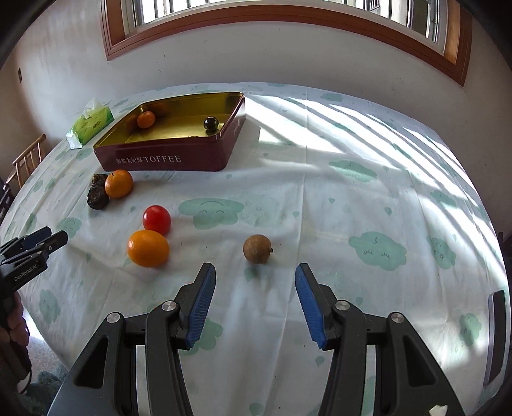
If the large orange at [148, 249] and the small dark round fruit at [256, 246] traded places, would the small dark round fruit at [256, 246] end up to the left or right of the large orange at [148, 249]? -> Left
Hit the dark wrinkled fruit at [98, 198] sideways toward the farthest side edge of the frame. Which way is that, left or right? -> Right
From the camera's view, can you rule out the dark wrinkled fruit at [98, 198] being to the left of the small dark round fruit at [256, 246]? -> No
